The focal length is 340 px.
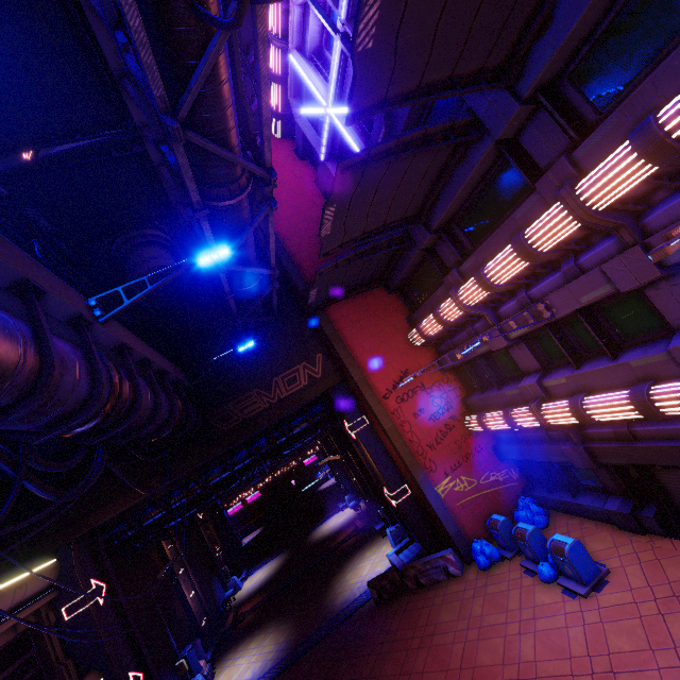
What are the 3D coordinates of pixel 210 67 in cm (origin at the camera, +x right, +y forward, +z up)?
(-211, 555, 445)

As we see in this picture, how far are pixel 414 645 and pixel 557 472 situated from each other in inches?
313

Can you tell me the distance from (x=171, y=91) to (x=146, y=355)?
22.2 ft

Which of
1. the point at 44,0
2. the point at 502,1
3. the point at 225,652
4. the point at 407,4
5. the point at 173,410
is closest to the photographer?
the point at 407,4

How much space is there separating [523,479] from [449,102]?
15280 mm

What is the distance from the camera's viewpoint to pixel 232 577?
28266 millimetres

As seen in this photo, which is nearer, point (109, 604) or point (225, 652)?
point (109, 604)

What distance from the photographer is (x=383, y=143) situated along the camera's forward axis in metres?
7.88

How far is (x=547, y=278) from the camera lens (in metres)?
9.63

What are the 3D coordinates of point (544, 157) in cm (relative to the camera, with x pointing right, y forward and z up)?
(497, 827, 443)

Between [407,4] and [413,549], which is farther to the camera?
[413,549]

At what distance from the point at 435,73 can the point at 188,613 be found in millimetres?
28324

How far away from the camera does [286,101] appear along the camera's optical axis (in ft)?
55.7

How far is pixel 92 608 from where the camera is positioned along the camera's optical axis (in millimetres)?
13430

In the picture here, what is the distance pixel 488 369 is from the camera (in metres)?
14.5

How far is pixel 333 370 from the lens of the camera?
17.4 metres

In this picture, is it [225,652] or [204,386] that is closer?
[204,386]

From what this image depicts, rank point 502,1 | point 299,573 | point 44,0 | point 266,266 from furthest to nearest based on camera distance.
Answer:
point 299,573 → point 266,266 → point 44,0 → point 502,1

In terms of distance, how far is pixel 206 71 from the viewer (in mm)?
5566

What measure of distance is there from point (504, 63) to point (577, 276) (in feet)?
17.2

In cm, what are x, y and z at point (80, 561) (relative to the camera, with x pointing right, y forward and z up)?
(-1104, 1445, -942)

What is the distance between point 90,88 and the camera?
934cm

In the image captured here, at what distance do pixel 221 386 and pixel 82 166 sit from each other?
32.6 feet
